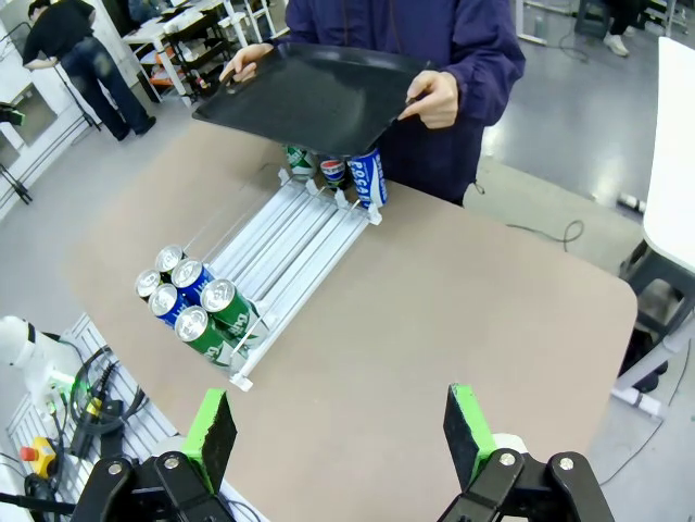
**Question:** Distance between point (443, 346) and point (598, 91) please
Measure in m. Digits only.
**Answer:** 2.577

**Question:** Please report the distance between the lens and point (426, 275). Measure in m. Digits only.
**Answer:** 0.623

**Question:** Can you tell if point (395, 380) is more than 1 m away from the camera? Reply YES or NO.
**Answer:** NO.

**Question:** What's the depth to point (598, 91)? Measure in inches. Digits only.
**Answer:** 82.9

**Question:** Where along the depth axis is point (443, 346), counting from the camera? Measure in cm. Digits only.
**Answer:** 55.4

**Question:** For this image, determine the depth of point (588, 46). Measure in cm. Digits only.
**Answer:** 244.3

